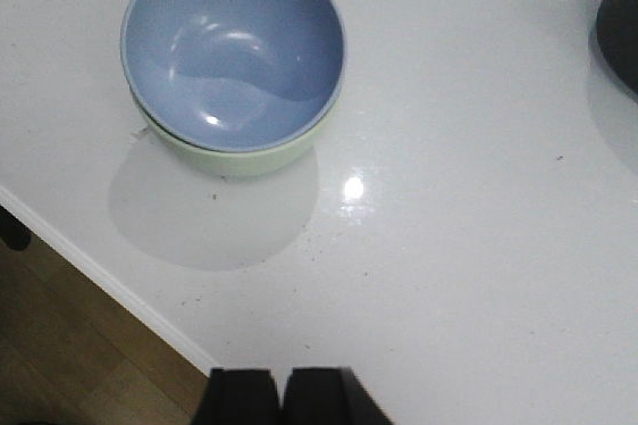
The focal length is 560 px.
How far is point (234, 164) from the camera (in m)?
0.334
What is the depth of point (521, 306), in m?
0.349
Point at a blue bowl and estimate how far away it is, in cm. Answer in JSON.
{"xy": [233, 74], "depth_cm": 39.1}
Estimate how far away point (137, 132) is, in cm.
40.0
